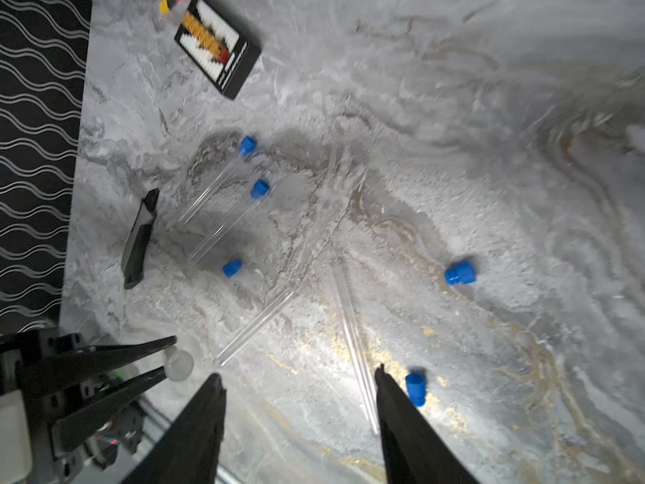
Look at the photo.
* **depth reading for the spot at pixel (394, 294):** 25.6 cm.
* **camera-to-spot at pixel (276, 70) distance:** 31.8 cm.
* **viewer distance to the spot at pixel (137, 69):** 43.4 cm.
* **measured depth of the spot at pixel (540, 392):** 21.2 cm.
